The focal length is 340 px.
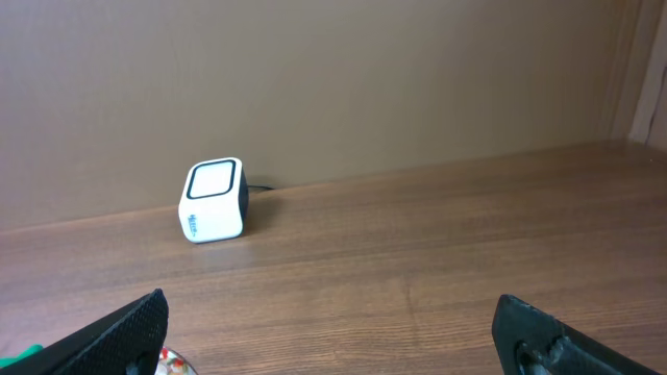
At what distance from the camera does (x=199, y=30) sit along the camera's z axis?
52.5cm

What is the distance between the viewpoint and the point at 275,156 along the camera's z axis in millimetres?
617

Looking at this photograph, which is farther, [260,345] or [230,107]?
[230,107]

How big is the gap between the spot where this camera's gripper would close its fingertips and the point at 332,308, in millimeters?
269

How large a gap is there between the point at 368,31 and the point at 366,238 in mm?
323

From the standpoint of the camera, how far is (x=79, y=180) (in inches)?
24.63

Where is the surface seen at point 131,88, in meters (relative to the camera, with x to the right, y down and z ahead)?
(-0.331, -0.164, 0.559)

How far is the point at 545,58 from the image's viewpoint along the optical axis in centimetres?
55.7

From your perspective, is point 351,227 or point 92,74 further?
point 92,74

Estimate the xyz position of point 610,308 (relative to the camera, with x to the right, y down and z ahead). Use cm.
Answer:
(24.9, 10.9, 29.8)

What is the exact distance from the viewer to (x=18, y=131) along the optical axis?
0.584 meters

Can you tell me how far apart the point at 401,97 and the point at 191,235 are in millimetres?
405

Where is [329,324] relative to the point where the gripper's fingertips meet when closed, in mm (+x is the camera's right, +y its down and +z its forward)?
(0, 100, 235)

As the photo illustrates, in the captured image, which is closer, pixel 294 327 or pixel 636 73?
pixel 294 327

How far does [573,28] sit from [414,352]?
56.7 centimetres

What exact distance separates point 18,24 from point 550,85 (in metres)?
0.862

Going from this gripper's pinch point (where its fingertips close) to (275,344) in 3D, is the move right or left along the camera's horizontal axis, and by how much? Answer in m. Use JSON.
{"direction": "left", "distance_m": 0.051}

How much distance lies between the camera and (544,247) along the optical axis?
385mm

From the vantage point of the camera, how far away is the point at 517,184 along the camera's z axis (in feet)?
1.717

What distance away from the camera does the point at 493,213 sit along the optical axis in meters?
0.461

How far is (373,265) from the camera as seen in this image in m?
0.401

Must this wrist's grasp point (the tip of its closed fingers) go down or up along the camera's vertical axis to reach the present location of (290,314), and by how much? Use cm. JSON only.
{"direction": "down", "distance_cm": 9.8}

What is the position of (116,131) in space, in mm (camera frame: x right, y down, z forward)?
(-376, -96, 589)

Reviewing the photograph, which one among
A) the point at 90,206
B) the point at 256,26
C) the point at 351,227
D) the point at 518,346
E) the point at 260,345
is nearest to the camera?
the point at 518,346

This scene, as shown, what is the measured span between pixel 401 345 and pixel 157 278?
12.74 inches

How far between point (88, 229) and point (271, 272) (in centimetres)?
41.0

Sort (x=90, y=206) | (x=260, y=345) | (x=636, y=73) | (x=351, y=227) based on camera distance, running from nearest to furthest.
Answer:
(x=260, y=345)
(x=351, y=227)
(x=636, y=73)
(x=90, y=206)
